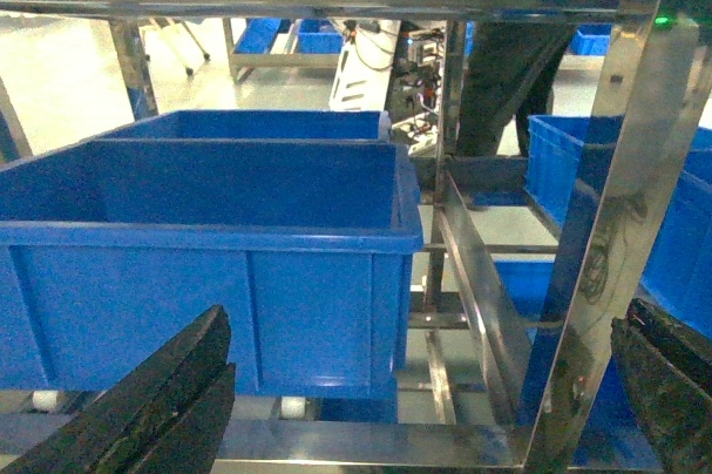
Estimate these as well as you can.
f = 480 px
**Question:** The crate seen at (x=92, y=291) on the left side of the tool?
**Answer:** yes

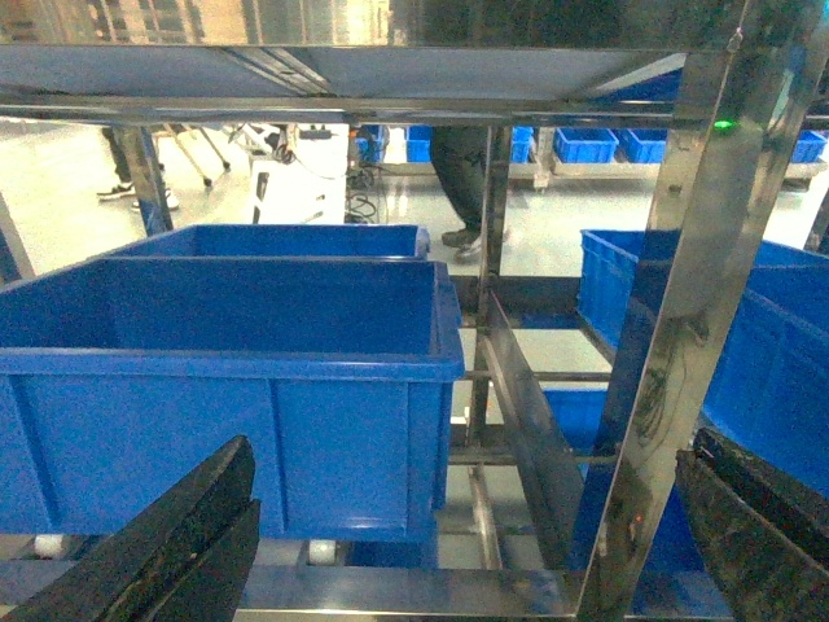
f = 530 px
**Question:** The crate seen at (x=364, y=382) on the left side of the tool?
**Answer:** yes

